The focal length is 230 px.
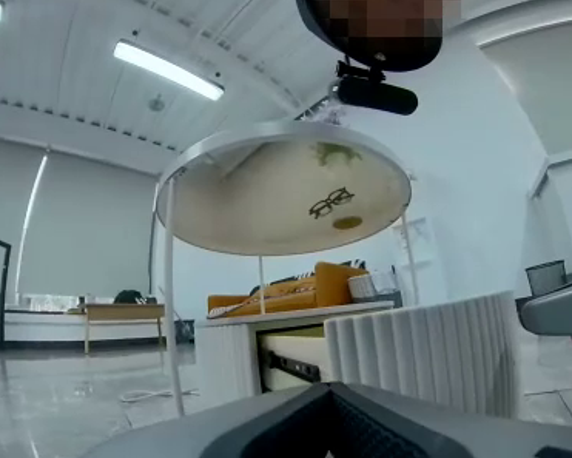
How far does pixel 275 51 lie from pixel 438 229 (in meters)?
2.462

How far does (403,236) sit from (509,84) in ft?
5.617

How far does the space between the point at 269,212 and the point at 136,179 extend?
367.4cm

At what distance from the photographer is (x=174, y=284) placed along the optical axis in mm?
3161

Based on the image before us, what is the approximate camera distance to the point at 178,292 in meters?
3.149

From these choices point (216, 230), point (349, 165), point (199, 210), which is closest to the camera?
point (349, 165)

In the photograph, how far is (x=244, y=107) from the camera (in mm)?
3035

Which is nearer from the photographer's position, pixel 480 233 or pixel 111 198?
pixel 480 233

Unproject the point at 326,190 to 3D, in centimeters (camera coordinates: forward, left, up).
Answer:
(49.3, -8.3, 8.3)

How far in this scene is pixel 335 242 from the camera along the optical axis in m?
0.791

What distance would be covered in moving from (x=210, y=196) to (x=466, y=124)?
213.3 centimetres

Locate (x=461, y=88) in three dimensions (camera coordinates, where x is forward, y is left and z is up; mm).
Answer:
(1621, -1493, 1337)

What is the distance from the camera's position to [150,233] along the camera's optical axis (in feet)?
10.870

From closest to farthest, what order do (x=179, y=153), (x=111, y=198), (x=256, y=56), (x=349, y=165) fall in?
(x=349, y=165) → (x=256, y=56) → (x=111, y=198) → (x=179, y=153)

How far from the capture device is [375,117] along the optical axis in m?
2.232

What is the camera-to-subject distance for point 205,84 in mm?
2261

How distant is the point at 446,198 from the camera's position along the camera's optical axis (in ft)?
5.195

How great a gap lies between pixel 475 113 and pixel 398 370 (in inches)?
91.17

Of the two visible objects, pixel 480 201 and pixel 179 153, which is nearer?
pixel 480 201

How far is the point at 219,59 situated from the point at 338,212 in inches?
96.72

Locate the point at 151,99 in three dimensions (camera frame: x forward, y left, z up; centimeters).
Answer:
(231.9, 146.5, 142.0)

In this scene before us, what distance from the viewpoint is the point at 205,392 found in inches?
13.67
